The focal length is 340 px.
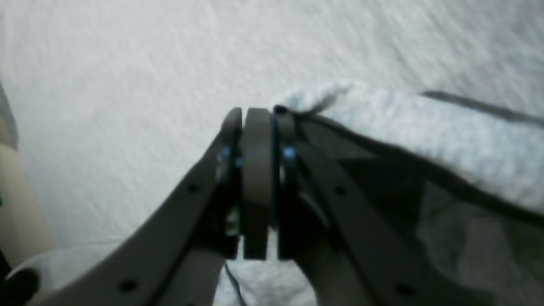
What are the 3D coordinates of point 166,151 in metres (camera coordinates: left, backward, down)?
(0.080, -0.257, -0.001)

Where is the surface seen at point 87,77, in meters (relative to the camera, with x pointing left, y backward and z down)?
(0.167, -0.310, -0.068)

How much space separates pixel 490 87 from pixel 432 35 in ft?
0.089

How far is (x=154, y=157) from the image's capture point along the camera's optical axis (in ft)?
0.886

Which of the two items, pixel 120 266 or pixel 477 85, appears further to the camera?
pixel 477 85

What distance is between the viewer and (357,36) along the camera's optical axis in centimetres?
14.5

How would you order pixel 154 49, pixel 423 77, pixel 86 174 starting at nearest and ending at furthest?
1. pixel 423 77
2. pixel 154 49
3. pixel 86 174

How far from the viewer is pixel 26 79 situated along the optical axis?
1.347 feet

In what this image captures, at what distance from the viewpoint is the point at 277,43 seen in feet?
0.562

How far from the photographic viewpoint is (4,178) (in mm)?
626

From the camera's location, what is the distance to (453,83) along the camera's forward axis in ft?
0.412

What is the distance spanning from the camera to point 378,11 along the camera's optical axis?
13.7 cm

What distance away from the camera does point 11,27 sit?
400mm

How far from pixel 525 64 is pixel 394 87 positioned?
4.1 cm

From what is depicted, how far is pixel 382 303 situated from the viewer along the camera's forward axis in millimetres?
54

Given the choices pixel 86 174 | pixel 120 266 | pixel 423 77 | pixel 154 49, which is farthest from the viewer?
pixel 86 174

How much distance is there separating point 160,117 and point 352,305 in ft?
0.714

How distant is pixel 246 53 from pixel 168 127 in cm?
9.5

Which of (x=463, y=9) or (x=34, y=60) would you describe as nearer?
(x=463, y=9)

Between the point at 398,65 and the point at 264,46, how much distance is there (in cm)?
7.0

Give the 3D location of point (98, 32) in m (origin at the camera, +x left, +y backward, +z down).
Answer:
(0.140, -0.278, -0.097)

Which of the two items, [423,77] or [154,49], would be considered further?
[154,49]

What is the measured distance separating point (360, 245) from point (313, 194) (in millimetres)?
21
